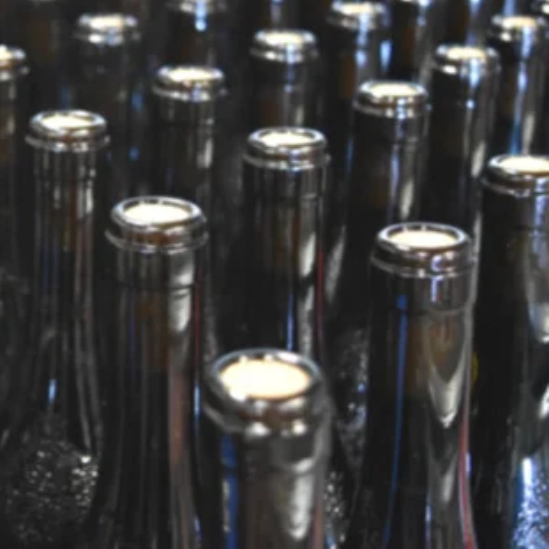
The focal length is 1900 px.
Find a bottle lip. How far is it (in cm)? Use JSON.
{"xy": [267, 389], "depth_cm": 47.7}
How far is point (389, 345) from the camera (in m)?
0.558
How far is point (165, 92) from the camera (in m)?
0.660
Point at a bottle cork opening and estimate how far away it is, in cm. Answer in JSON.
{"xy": [265, 380], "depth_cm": 48.0}
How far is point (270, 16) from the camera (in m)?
0.860
